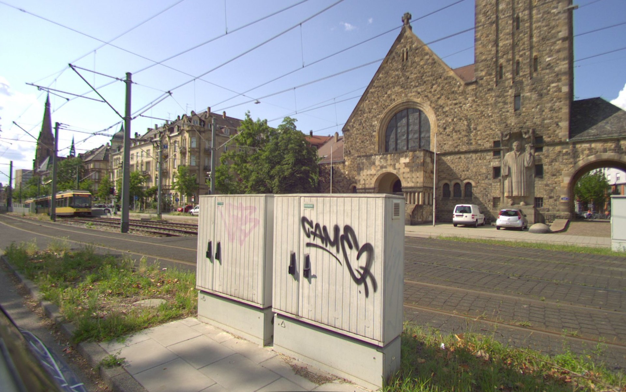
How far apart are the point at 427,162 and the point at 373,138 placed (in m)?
8.54

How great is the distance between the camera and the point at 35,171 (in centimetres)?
4784

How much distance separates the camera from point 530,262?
8.46 metres

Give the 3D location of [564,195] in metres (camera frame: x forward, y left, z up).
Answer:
(25.94, -20.43, -0.02)

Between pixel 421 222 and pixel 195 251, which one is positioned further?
pixel 421 222

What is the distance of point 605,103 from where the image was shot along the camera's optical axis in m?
26.5

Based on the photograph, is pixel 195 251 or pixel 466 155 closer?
pixel 195 251

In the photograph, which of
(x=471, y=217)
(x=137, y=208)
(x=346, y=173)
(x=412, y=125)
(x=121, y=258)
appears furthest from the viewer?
(x=137, y=208)

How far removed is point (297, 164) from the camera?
129 ft

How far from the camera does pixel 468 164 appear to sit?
101 ft

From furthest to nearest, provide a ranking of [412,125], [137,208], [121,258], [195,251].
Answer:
[137,208], [412,125], [195,251], [121,258]

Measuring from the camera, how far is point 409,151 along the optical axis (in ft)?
101

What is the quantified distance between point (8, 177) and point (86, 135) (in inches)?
1194

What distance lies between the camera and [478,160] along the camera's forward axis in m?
30.3

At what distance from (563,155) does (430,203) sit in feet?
35.8

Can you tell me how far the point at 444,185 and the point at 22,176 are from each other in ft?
186

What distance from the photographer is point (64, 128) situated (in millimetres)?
26304

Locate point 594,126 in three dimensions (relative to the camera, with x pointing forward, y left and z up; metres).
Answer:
(25.47, -22.40, 5.17)

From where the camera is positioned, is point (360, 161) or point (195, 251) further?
point (360, 161)

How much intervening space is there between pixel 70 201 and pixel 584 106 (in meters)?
54.6

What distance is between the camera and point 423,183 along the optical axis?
3013 centimetres

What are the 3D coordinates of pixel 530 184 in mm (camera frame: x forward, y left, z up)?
(27467, -18754, 888)

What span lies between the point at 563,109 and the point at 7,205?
66.2 meters
